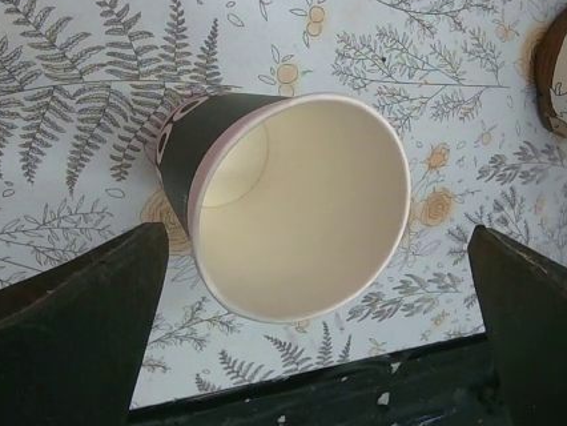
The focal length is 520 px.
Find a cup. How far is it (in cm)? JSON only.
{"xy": [288, 189], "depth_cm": 27.2}
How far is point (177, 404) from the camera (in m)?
0.312
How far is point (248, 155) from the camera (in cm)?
28.8
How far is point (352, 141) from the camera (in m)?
0.217
